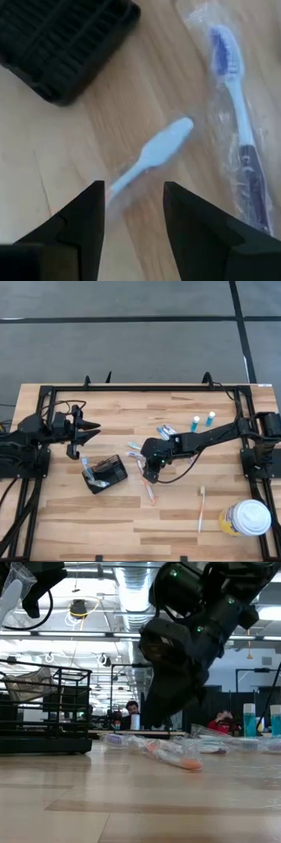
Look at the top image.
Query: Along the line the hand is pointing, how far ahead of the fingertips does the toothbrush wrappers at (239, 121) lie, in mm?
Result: Approx. 36 mm
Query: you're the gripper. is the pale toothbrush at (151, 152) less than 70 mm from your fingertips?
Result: Yep
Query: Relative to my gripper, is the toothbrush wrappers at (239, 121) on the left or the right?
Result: Right
